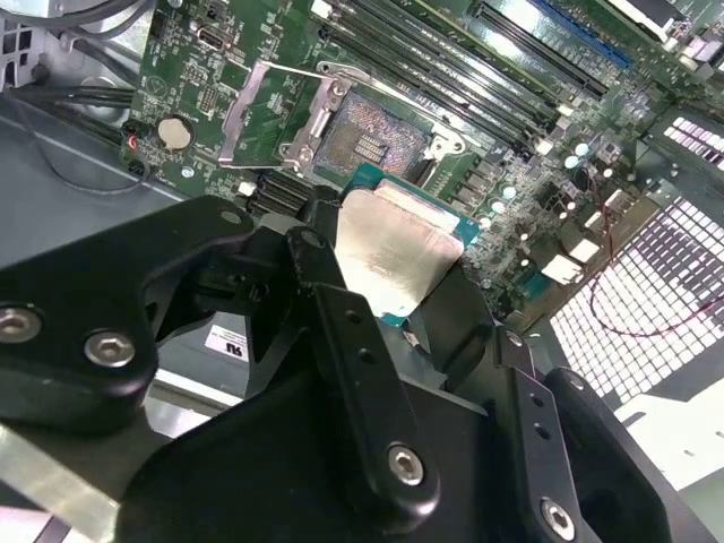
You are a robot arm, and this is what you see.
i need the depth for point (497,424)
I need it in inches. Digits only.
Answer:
3.5
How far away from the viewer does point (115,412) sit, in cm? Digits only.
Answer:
5.8
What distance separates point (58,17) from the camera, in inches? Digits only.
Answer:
7.4
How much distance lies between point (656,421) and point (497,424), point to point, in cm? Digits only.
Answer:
18.2
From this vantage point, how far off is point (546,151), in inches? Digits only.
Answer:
10.4
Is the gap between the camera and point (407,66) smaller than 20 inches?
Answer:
Yes.
